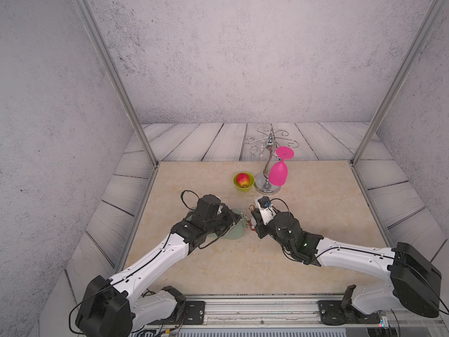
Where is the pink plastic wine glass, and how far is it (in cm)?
(278, 172), 91.1 cm
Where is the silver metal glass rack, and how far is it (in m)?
(270, 138), 0.906 m
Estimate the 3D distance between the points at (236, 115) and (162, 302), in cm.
81.8
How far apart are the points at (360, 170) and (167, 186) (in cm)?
109.7
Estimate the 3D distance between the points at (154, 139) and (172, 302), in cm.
83.2
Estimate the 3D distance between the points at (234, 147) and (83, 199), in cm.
72.6
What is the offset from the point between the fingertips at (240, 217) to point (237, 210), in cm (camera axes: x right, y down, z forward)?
-1.1, -2.7, 0.5
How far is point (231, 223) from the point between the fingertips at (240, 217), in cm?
10.7
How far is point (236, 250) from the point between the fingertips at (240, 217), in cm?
18.2
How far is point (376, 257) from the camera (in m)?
0.473
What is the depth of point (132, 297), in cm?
42.1
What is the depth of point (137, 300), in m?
0.447
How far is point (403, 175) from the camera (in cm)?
90.0
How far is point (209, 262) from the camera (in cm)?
86.9
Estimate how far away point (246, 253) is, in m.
0.891
